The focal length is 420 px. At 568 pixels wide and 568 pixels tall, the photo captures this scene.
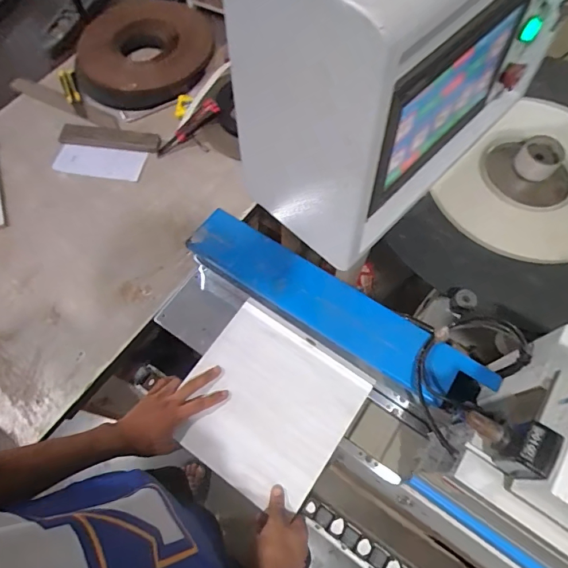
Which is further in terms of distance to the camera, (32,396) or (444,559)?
(444,559)

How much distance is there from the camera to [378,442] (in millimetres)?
793

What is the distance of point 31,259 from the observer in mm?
888

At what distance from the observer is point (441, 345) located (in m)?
0.693

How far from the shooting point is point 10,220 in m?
0.924

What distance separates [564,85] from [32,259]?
1.364 meters

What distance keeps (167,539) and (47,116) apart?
0.965 meters

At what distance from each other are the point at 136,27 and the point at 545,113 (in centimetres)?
103.9

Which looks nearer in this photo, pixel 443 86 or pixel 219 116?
pixel 443 86

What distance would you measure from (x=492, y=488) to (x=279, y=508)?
1.054 ft

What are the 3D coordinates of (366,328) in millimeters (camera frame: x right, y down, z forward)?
(143, 77, 722)

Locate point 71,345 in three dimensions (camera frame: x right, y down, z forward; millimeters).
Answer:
(-414, 120, 816)

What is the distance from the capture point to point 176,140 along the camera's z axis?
3.235 ft

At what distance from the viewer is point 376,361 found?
71.3 centimetres

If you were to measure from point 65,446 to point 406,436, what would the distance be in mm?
541

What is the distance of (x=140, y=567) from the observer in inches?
14.68

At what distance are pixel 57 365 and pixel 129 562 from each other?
0.532m

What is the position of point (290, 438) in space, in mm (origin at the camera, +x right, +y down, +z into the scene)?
(11, 263, 713)

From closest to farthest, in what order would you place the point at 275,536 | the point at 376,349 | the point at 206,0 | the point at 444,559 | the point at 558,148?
the point at 275,536
the point at 376,349
the point at 558,148
the point at 444,559
the point at 206,0

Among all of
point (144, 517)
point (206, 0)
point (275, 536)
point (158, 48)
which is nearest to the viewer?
point (144, 517)

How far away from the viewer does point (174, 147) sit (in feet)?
3.250

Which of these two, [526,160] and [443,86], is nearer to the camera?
[443,86]

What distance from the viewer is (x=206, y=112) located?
0.978 m
